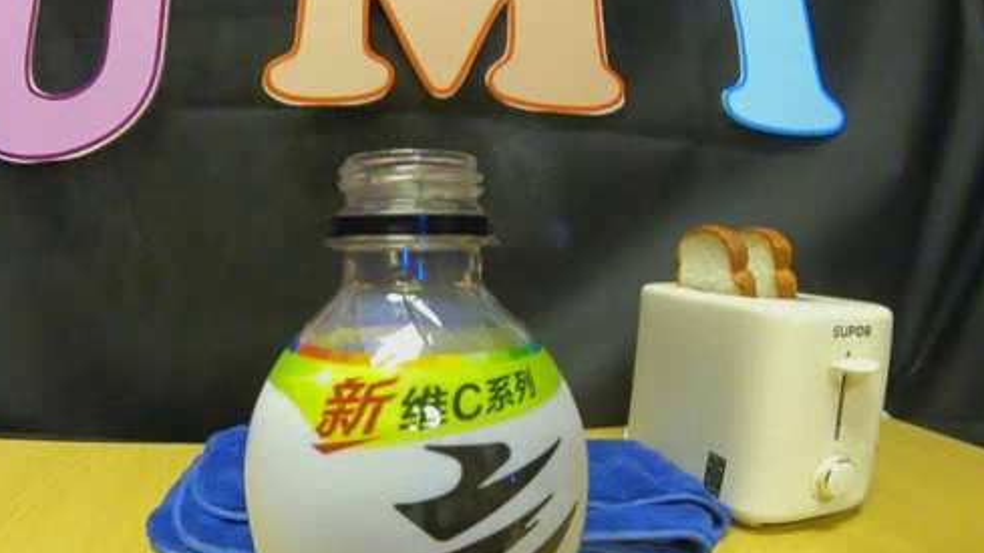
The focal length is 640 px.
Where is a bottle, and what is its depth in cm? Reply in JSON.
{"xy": [415, 461], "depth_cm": 8.5}
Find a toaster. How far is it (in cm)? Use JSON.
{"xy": [755, 405], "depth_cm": 35.6}
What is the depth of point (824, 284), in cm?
63.8
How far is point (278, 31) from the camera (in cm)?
51.2
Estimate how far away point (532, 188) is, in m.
0.583
